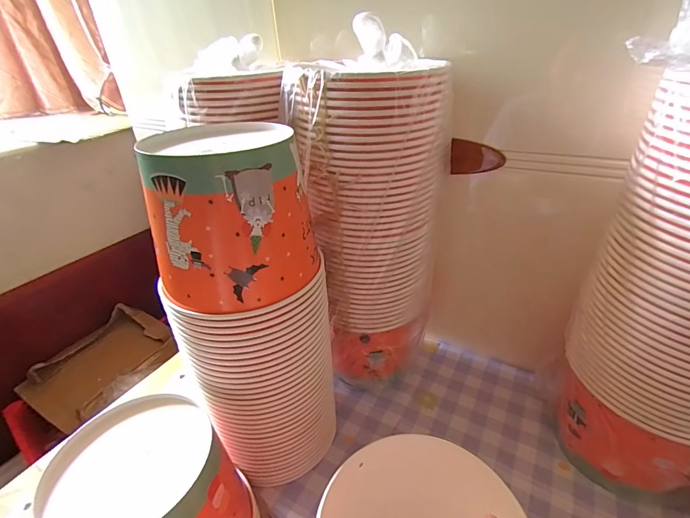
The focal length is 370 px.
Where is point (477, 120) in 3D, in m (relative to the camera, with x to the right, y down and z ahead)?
(0.389, -0.406, 1.069)

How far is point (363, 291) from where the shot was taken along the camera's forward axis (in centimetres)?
44.2

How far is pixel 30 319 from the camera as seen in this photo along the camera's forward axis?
0.83 meters

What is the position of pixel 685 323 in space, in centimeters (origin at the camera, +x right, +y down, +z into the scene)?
(27.1, 5.2, 29.1)

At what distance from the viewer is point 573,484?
436 mm

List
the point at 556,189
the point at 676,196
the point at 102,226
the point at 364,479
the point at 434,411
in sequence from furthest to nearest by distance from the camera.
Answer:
the point at 102,226 > the point at 556,189 > the point at 434,411 > the point at 364,479 > the point at 676,196

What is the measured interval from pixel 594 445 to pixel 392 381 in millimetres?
262

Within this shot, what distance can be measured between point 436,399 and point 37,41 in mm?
1842

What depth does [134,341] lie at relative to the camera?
1.01 metres

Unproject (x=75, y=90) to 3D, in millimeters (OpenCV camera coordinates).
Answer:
(-1013, -634, 1372)

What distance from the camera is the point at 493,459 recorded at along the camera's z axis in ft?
1.52

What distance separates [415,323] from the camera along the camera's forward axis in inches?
20.28

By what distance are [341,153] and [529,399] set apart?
44.8 cm

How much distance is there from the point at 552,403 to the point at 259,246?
17.81 inches

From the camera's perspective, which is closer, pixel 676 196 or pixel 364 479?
pixel 676 196

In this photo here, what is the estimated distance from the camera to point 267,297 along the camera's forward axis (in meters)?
0.32

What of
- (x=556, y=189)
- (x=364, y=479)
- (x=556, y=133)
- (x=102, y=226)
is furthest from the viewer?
(x=102, y=226)

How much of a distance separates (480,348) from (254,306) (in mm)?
787

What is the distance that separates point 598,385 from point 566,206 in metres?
0.57

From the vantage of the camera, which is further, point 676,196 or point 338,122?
point 338,122

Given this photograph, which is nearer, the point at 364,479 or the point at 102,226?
the point at 364,479

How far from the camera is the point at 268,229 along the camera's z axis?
30.3 centimetres

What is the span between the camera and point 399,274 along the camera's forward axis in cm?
44.3
